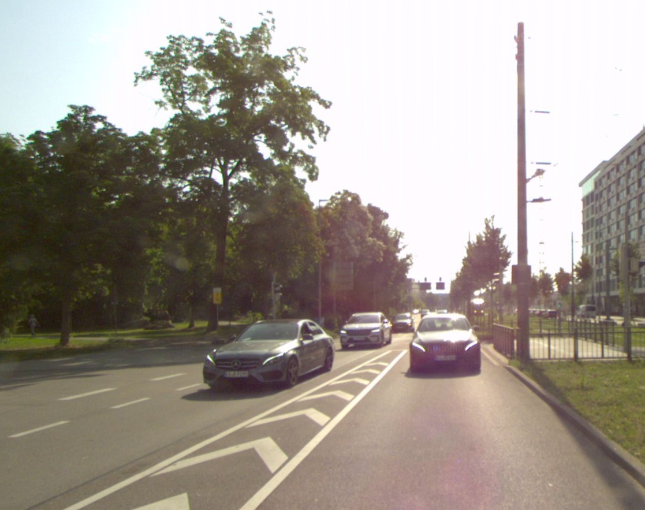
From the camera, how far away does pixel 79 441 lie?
798 cm

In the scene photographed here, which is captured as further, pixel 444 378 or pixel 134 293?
pixel 134 293

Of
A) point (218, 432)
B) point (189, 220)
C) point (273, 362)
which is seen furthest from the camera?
point (189, 220)

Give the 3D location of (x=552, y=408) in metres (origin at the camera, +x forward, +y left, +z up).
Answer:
(7.10, -3.43, -2.25)

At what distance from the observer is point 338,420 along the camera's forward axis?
318 inches

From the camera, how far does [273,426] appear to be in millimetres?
7953

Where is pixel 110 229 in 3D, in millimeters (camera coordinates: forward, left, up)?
(27803, 9351, 1025)

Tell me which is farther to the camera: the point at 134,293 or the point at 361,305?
the point at 134,293

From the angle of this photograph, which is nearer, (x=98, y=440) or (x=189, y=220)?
(x=98, y=440)

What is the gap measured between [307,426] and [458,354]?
6152 millimetres

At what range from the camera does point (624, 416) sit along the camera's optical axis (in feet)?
20.8

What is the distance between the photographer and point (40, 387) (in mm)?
14619

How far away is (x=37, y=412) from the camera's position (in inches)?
423

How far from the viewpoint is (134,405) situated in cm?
1072

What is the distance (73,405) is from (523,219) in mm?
11635

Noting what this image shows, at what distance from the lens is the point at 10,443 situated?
830 cm

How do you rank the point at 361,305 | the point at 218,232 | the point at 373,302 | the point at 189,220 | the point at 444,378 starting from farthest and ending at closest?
the point at 373,302
the point at 361,305
the point at 218,232
the point at 189,220
the point at 444,378

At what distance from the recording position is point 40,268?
27784 mm

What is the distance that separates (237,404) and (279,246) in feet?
66.7

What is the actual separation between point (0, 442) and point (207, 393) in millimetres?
4174

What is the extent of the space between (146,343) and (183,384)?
19076mm

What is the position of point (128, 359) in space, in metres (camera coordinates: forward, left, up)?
(22.33, 7.14, -4.16)

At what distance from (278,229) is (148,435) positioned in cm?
2280
